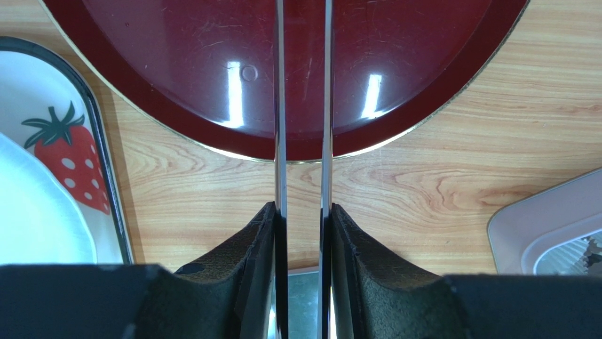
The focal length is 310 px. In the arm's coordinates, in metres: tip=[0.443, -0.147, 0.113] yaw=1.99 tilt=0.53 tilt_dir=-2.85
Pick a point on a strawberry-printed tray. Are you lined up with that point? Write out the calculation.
Strawberry-printed tray: pixel (51, 121)
Going straight down, the gripper lands at: (297, 164)
Offset right in the picture: about -0.176 m
Offset up in the picture: about 0.027 m
Picture right, in the arm's axes = (cos(yaw), sin(yaw)) = (cos(1.99), sin(1.99)) = (-0.407, 0.913)
Picture up, in the arm's axes = (-sin(yaw), cos(yaw)) = (-0.913, -0.407)
Move = offset right * picture right + offset up * picture up = -0.176 * (-0.407, 0.913) + 0.027 * (-0.913, -0.407) = (0.047, -0.172) m
Goal = tip + move = (0.443, -0.147) + (0.047, -0.172) = (0.490, -0.319) m
Length of the move = sqrt(0.047^2 + (-0.172)^2) = 0.178 m
Lined up (within 0.02 m)? 0.178 >= 0.02, so no
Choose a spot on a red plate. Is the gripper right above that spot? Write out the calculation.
Red plate: pixel (178, 51)
Going straight down, the gripper lands at: (297, 164)
Offset right in the picture: about -0.079 m
Offset up in the picture: about 0.074 m
Picture right, in the arm's axes = (cos(yaw), sin(yaw)) = (cos(1.99), sin(1.99)) = (-0.407, 0.913)
Picture up, in the arm's axes = (-sin(yaw), cos(yaw)) = (-0.913, -0.407)
Move = offset right * picture right + offset up * picture up = -0.079 * (-0.407, 0.913) + 0.074 * (-0.913, -0.407) = (-0.035, -0.102) m
Goal = tip + move = (0.443, -0.147) + (-0.035, -0.102) = (0.408, -0.249) m
Length of the move = sqrt((-0.035)^2 + (-0.102)^2) = 0.108 m
Lined up (within 0.02 m)? 0.108 >= 0.02, so no
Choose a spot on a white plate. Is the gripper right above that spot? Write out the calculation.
White plate: pixel (32, 184)
Going straight down, the gripper lands at: (297, 164)
Offset right in the picture: about -0.172 m
Offset up in the picture: about -0.007 m
Picture right, in the arm's axes = (cos(yaw), sin(yaw)) = (cos(1.99), sin(1.99)) = (-0.407, 0.913)
Picture up, in the arm's axes = (-sin(yaw), cos(yaw)) = (-0.913, -0.407)
Move = offset right * picture right + offset up * picture up = -0.172 * (-0.407, 0.913) + (-0.007) * (-0.913, -0.407) = (0.076, -0.154) m
Goal = tip + move = (0.443, -0.147) + (0.076, -0.154) = (0.519, -0.301) m
Length of the move = sqrt(0.076^2 + (-0.154)^2) = 0.172 m
Lined up (within 0.02 m)? 0.172 >= 0.02, so no
